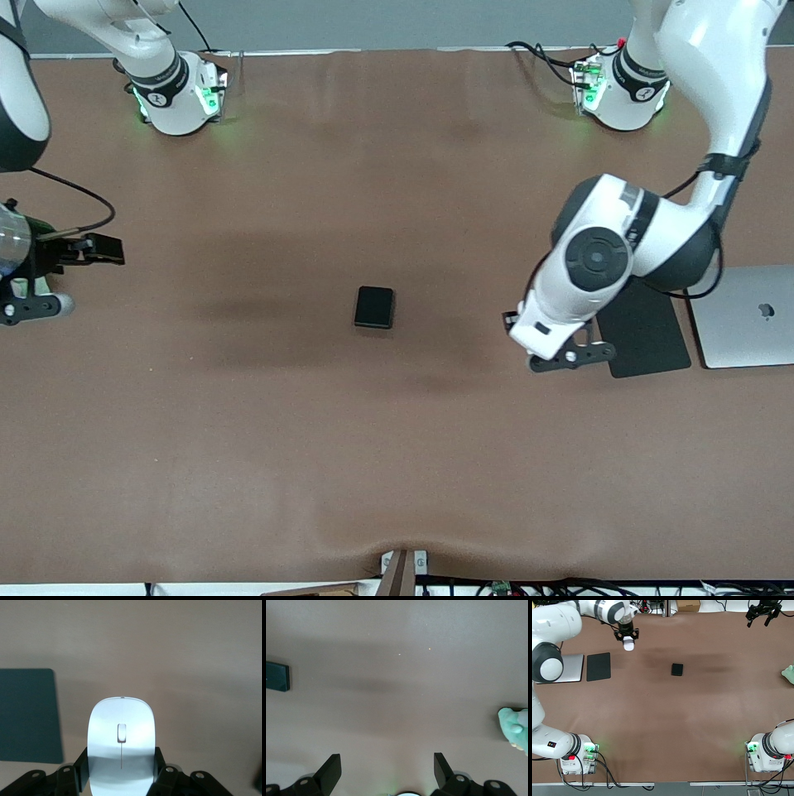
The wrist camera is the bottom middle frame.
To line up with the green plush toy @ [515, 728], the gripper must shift right.
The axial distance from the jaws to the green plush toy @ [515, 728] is 0.24 m.
